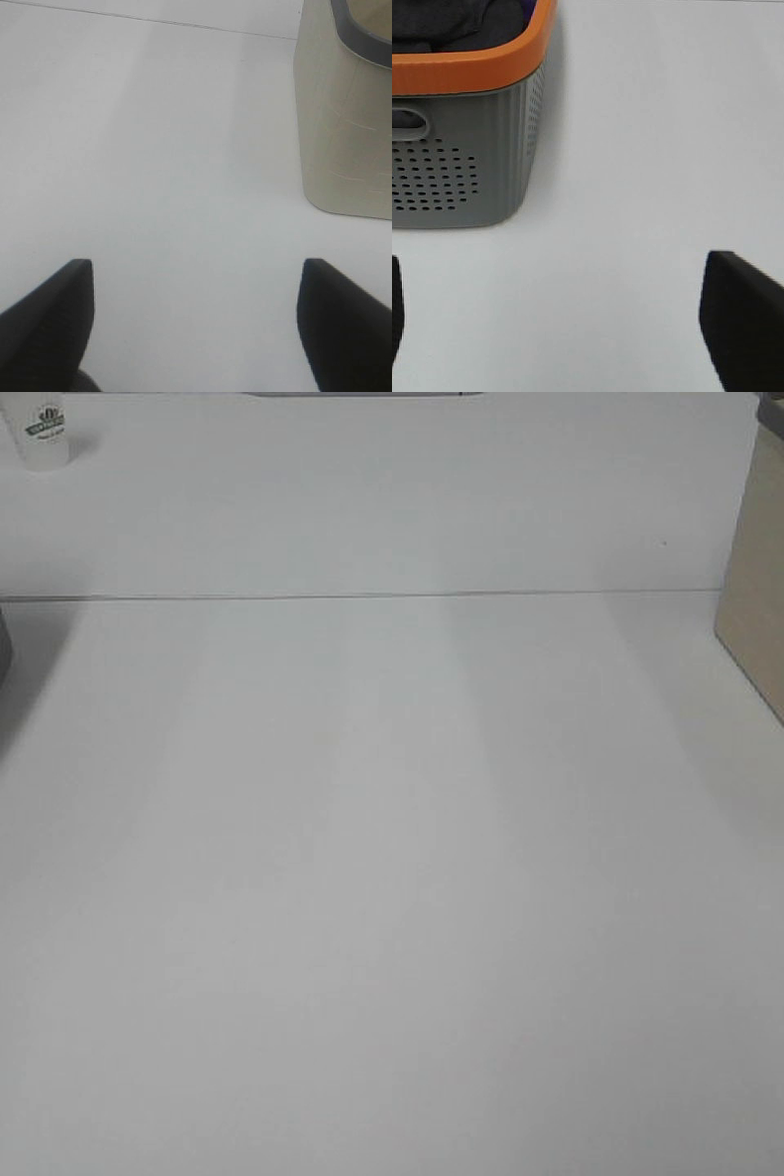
gap between jaw tips and the towel at (440, 10)? Roughly is fine.
379 millimetres
